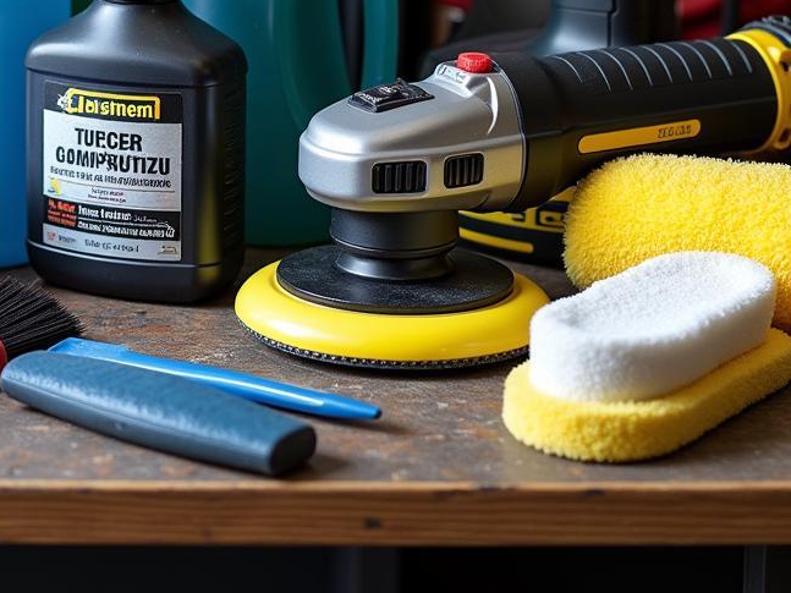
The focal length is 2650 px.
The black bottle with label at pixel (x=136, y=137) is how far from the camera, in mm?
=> 1146 mm
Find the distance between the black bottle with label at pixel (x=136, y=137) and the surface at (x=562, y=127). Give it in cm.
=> 18.4 cm
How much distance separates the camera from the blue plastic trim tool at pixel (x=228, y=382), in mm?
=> 1063 mm
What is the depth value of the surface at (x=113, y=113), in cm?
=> 114.9 cm
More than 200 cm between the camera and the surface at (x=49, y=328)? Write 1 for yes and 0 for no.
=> 0
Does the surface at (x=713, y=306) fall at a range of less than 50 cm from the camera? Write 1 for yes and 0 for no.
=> 0
